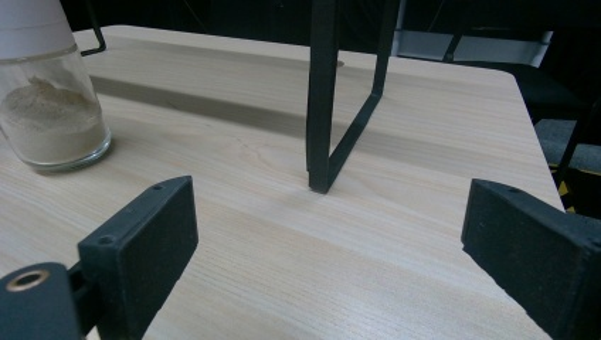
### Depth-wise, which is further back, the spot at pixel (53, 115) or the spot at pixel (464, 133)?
the spot at pixel (464, 133)

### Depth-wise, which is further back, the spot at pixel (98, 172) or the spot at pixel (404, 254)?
the spot at pixel (98, 172)

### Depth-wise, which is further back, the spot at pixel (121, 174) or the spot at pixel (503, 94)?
the spot at pixel (503, 94)

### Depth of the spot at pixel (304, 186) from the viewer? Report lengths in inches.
approx. 5.4 inches

